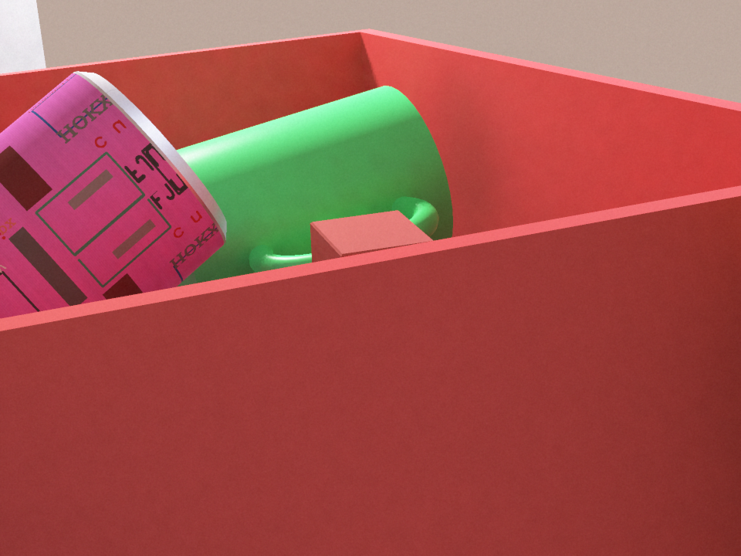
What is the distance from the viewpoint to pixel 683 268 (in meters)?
0.294

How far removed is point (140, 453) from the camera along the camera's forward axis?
25.9 cm

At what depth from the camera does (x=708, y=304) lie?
29.9 centimetres

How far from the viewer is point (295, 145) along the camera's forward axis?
52.0 cm

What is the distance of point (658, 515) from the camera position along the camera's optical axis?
308 mm

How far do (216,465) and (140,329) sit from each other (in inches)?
1.28

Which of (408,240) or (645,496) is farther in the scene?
(408,240)

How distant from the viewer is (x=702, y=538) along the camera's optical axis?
315 mm

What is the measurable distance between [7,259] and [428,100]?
255 mm

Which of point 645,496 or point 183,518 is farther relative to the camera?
point 645,496

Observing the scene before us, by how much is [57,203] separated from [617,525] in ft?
0.641

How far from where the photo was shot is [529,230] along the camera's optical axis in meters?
0.281

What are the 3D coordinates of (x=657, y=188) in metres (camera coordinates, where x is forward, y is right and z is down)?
(0.439, 0.093, -0.029)

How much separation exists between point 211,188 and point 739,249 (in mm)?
251

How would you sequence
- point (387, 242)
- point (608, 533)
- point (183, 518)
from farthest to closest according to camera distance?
point (387, 242)
point (608, 533)
point (183, 518)

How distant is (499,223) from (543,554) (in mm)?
271

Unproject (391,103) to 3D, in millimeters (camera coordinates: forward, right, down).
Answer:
(539, 8, -69)

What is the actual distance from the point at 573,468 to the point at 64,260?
180mm

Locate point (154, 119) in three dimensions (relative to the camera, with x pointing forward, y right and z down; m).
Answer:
(0.641, -0.103, -0.075)

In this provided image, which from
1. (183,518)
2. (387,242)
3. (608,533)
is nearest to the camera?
(183,518)

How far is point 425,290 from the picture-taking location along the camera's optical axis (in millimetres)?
273

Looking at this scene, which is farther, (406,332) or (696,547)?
(696,547)

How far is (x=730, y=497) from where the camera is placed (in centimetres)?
31.5
